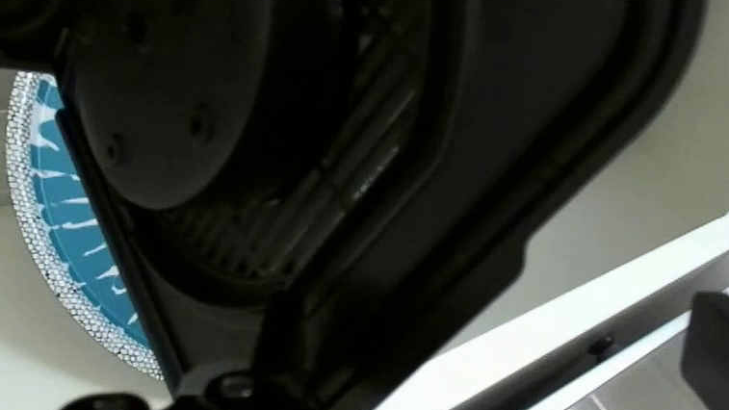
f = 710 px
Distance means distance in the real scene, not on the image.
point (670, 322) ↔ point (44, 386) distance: 0.468m.
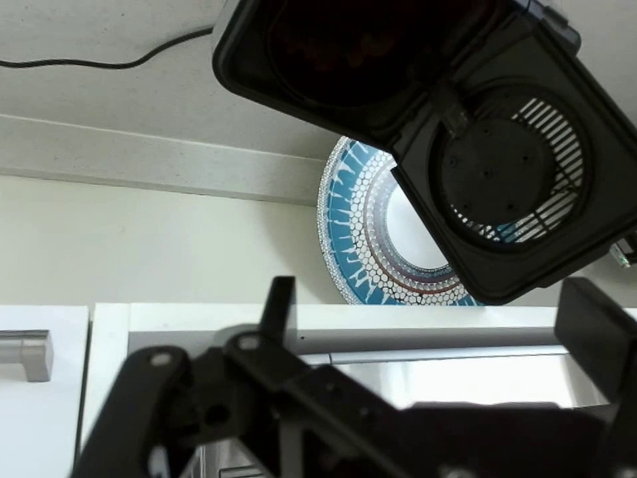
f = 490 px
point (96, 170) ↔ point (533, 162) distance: 0.668m.
